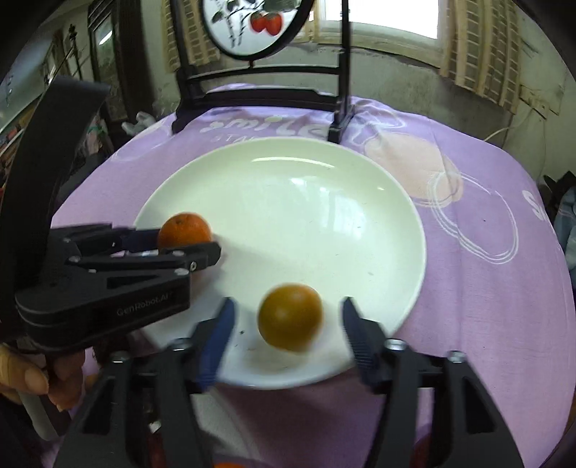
(1) depth check: the black wooden stand vs the greenish-yellow citrus, which is farther
Solution: The black wooden stand.
(2) The greenish-yellow citrus — how wide is it in reality?
Solution: Approx. 1.5 inches.
